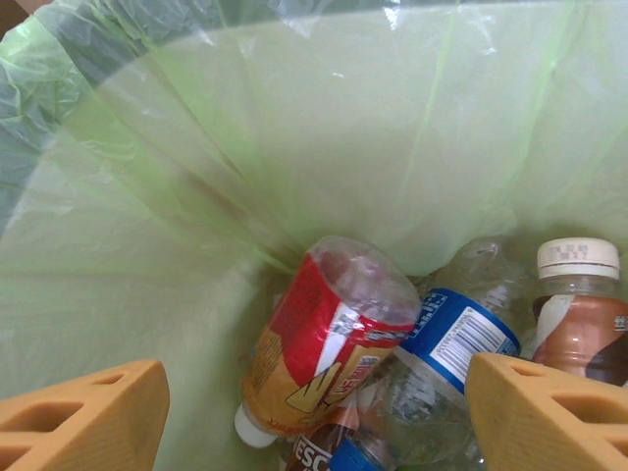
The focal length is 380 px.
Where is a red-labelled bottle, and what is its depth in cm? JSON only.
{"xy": [329, 339], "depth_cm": 17.3}
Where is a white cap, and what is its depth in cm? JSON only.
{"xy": [578, 259], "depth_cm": 17.2}
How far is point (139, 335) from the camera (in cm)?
14.8
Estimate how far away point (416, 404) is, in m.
0.202
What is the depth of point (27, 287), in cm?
10.6
